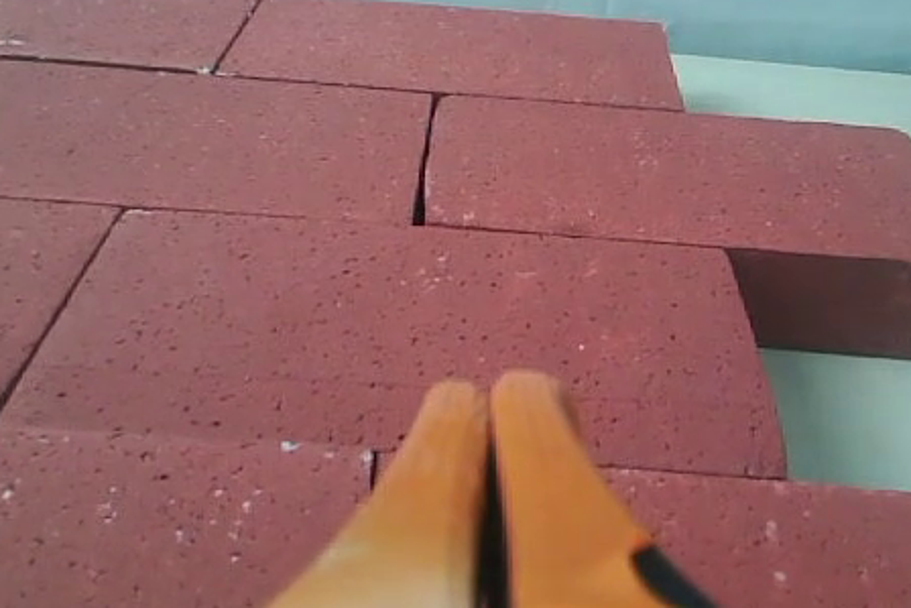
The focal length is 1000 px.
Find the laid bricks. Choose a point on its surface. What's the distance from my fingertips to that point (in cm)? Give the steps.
Where the fingertips would meet: pixel (494, 453), depth ≈ 12.0 cm
Laid bricks: pixel (401, 332), depth ≈ 34.0 cm
Ahead = object depth − fingertip depth = 34.0 − 12.0 = 22.0 cm
Right of the fingertips ≈ -3.3 cm
Down from the fingertips ≈ 1.7 cm
Distance = √(ahead² + right² + down²) = √(22.0² + (-3.3)² + 1.7²) = 22.3 cm
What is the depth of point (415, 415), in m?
0.308
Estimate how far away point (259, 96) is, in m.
0.480
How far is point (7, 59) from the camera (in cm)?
49.4
